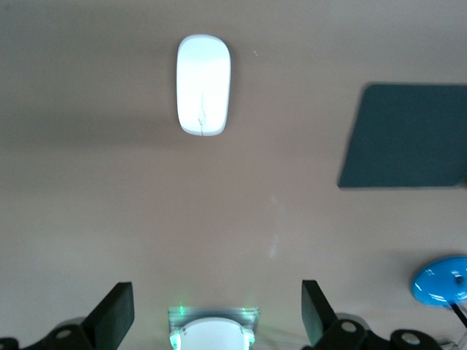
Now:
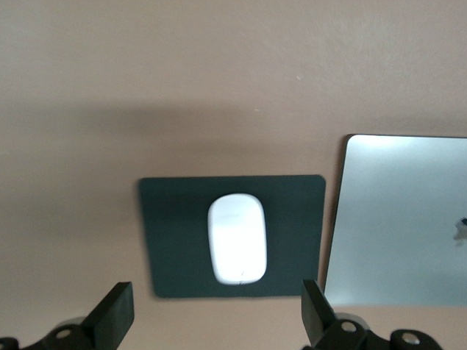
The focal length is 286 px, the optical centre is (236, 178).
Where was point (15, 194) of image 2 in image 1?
[258, 90]
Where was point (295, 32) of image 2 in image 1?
out of view
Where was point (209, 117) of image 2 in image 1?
[454, 22]
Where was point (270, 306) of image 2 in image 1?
[421, 191]
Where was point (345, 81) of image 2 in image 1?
out of view
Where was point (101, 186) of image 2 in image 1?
[335, 85]
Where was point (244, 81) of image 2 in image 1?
out of view
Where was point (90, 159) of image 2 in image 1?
[336, 60]
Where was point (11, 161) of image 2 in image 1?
[265, 58]
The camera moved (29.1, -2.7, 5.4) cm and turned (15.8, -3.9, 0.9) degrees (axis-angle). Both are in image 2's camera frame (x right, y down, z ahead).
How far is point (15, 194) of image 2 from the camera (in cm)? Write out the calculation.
In image 1: (258, 90)
Lens distortion: small
With the camera's turn undone = (258, 90) rotated by (-15.8, 3.9, -0.9) degrees = (276, 171)
Parallax in x = 276 - 15 = 261 px
Pixels from centre = 276 - 236 = 40 px
Depth = (focal length * move right - pixels from centre * move ahead) / parallax = (286 * 29.1 - 40 * 5.4) / 261 = (8322.6 - 216) / 261 = 8106.6 / 261 = 31.1 cm
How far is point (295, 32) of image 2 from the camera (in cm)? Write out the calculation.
In image 1: out of view, so can't triangulate
Estimated depth ~ 25.8 cm
